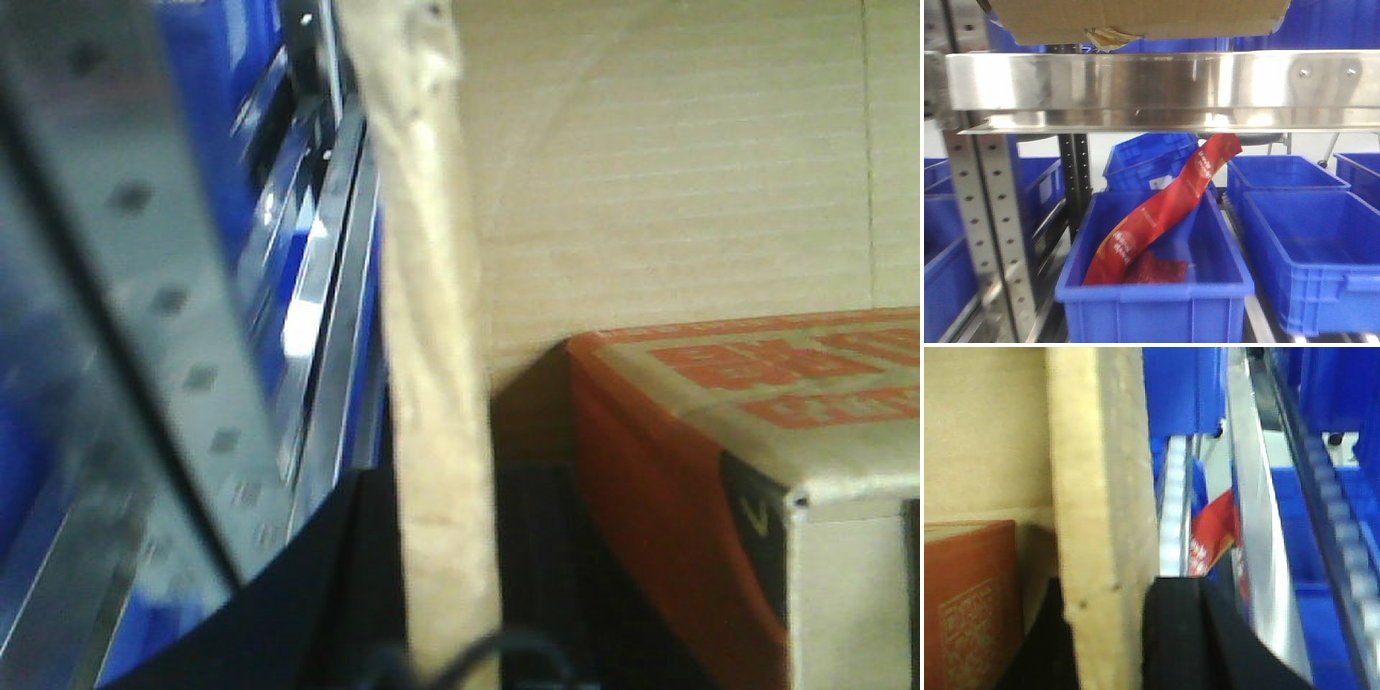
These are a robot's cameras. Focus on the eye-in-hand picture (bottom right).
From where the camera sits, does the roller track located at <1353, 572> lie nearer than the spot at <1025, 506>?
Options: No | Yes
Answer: No
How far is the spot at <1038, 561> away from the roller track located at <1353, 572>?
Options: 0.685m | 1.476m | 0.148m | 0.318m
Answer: 0.318m
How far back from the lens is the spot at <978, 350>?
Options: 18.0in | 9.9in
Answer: 9.9in
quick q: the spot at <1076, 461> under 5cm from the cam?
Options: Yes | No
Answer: No
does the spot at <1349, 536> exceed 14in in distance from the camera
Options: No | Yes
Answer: Yes
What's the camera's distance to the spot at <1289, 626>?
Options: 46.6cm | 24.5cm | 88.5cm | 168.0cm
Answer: 46.6cm
